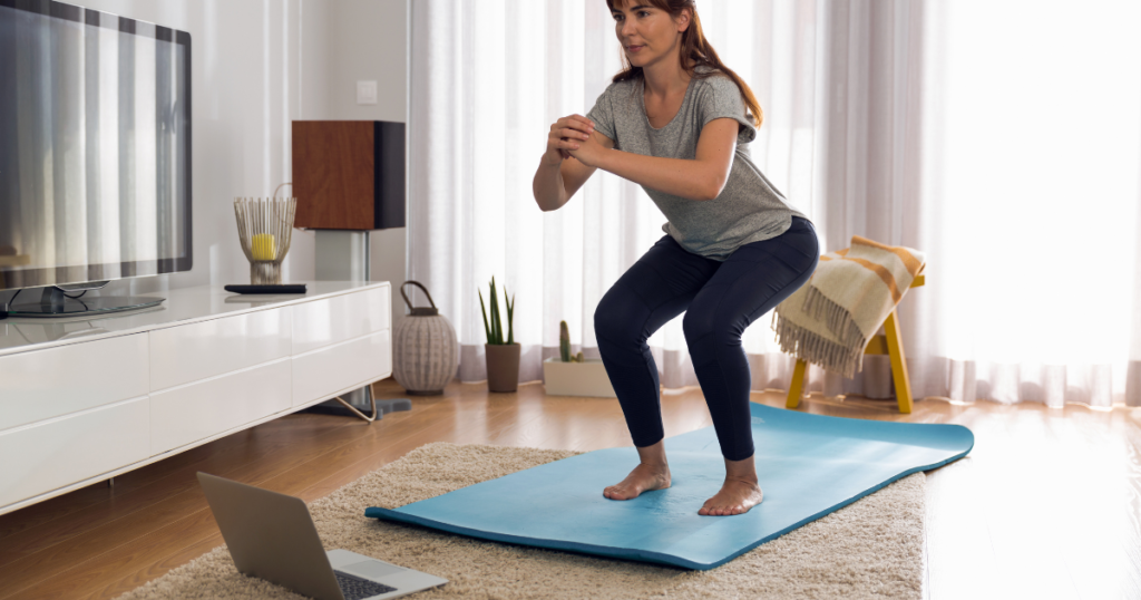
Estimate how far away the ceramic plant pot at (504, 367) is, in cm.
374.2
